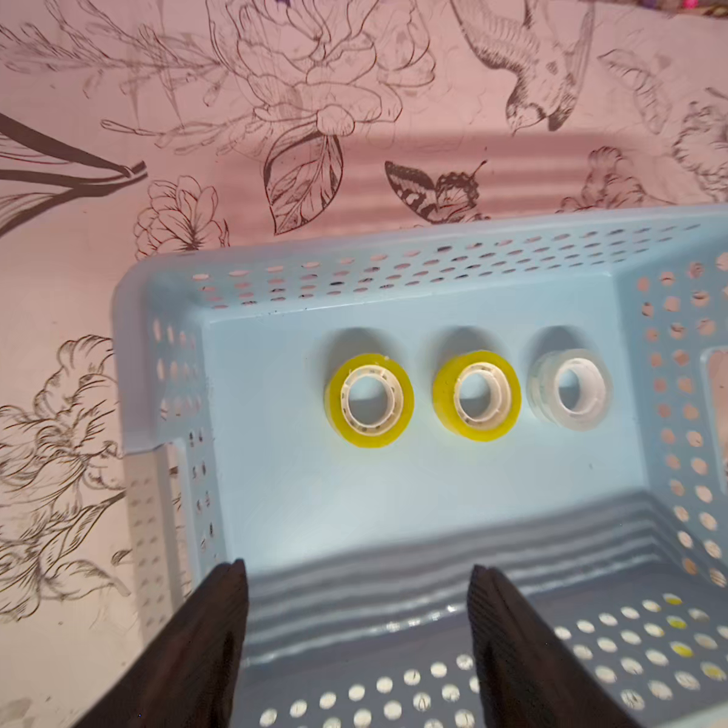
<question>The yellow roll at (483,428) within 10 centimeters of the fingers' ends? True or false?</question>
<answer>false</answer>
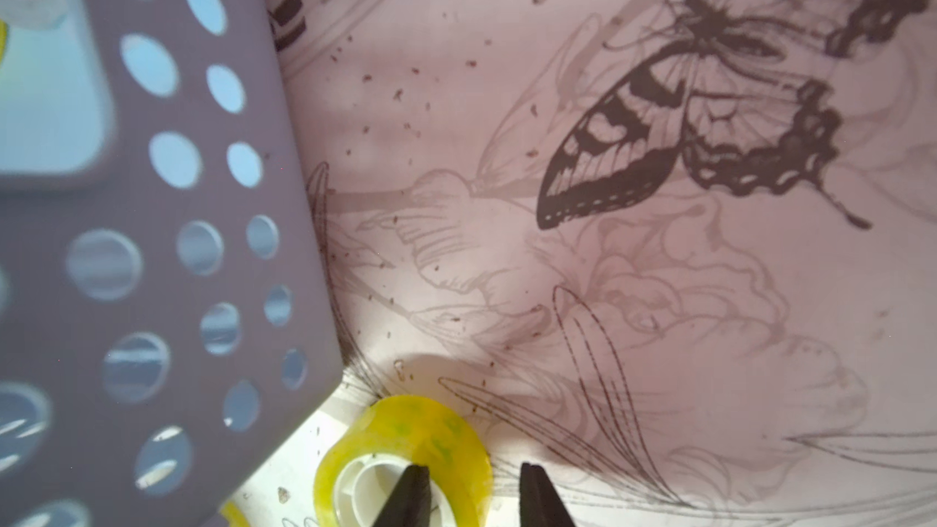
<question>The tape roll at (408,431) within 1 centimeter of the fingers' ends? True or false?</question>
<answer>false</answer>
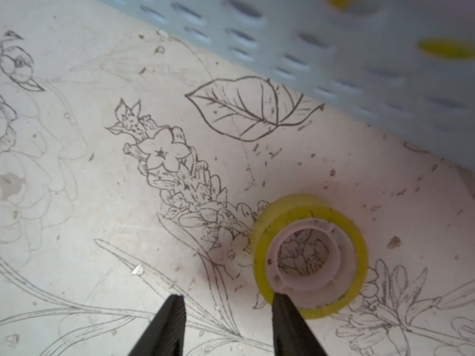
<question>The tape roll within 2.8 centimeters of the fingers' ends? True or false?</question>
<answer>false</answer>
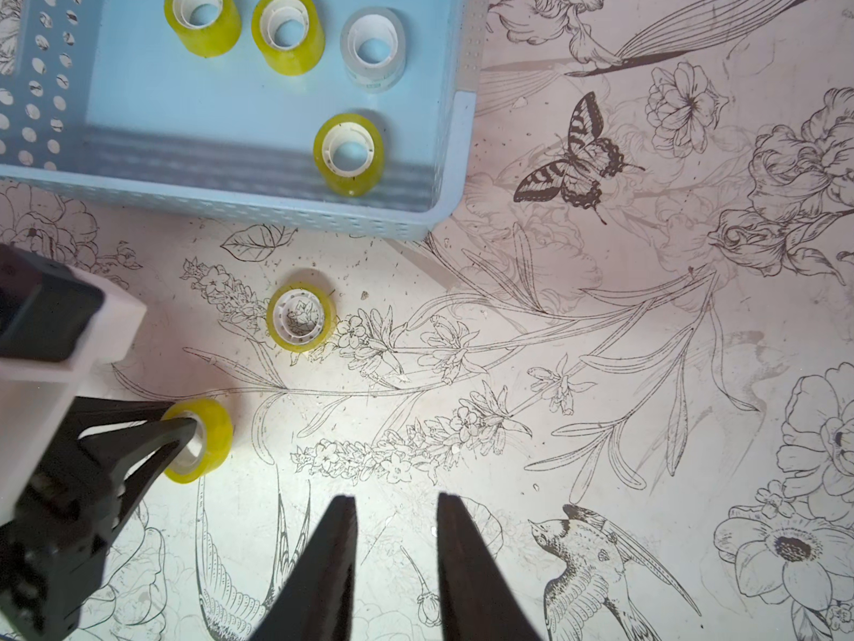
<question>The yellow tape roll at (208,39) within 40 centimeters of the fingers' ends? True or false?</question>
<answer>true</answer>
